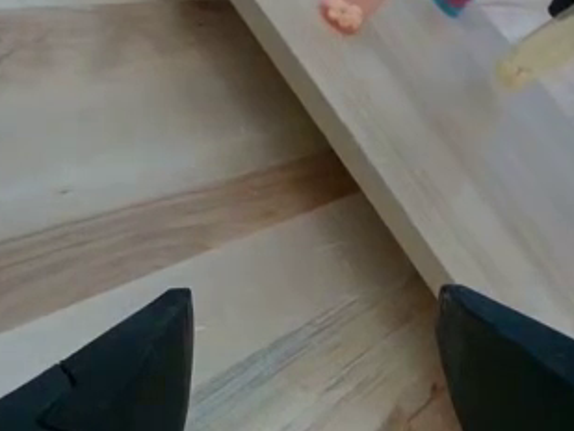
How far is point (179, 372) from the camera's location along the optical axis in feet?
0.300

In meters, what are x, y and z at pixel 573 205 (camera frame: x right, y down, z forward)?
(0.151, -0.006, 0.324)

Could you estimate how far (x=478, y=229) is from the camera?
26.8 cm

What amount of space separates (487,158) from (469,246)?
0.211 ft

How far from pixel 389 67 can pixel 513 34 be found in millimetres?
284

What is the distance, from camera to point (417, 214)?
25.0 cm

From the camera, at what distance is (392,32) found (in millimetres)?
317

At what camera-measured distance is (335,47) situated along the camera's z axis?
0.924 feet

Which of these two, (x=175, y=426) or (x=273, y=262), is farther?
(x=273, y=262)

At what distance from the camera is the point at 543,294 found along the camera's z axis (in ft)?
0.878

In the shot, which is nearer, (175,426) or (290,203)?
(175,426)

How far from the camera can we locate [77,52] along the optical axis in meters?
0.259

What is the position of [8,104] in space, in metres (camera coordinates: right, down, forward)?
(-0.108, -0.043, 0.228)

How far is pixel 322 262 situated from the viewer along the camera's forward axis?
27.3 centimetres

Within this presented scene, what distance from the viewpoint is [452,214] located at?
26.3 cm

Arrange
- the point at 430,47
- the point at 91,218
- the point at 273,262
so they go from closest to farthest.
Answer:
1. the point at 91,218
2. the point at 273,262
3. the point at 430,47

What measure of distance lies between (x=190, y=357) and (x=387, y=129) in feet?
0.627

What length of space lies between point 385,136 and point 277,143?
5.7 cm

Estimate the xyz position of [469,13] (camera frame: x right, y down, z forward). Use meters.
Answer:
(0.114, -0.127, 0.381)

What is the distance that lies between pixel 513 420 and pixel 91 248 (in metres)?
0.170

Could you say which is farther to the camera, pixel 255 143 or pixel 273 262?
pixel 255 143

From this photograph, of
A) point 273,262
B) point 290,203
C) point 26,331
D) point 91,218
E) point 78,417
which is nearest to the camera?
point 78,417

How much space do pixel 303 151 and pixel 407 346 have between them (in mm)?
107
